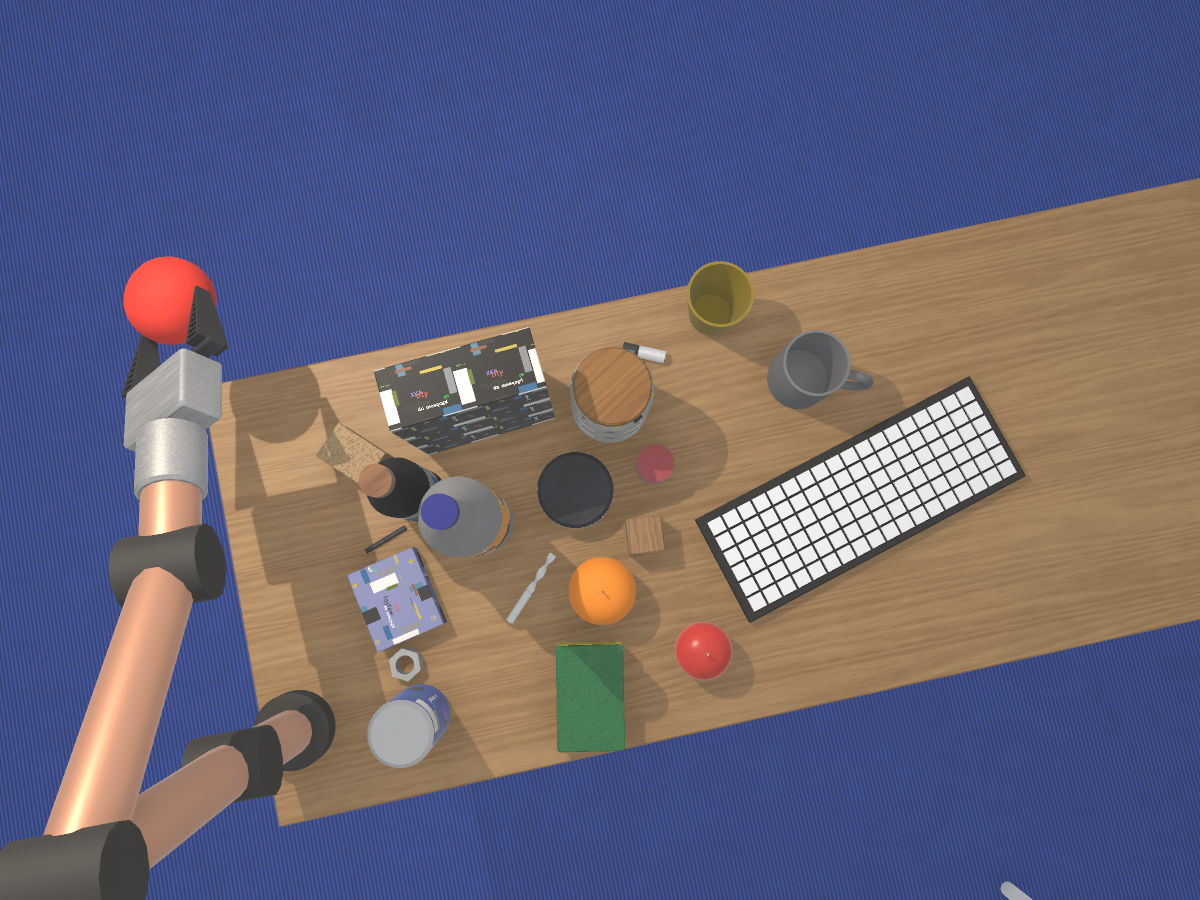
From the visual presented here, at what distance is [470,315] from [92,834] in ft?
5.115

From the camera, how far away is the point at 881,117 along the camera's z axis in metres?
2.106

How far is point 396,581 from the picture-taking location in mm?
1049

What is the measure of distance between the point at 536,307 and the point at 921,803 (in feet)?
4.286

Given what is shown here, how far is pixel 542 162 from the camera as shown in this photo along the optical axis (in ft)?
6.844

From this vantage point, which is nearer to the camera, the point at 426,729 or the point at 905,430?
the point at 426,729

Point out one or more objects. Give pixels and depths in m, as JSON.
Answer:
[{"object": "mug", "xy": [812, 370], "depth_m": 1.103}, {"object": "cube", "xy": [644, 535], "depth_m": 1.046}]

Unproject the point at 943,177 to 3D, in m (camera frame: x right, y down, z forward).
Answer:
(0.755, -0.599, 2.093)

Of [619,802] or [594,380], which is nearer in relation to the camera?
[594,380]

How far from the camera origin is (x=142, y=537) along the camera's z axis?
0.768 m

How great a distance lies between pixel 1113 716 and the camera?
1974mm

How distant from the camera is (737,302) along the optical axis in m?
1.078

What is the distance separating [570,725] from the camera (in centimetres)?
102.4

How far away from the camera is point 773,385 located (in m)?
1.079

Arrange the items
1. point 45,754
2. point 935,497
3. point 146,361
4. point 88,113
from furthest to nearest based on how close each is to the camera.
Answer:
point 88,113
point 45,754
point 935,497
point 146,361

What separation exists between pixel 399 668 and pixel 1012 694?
1438 mm

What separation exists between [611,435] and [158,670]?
500mm

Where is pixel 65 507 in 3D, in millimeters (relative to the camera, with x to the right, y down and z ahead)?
(-1120, 120, 1995)
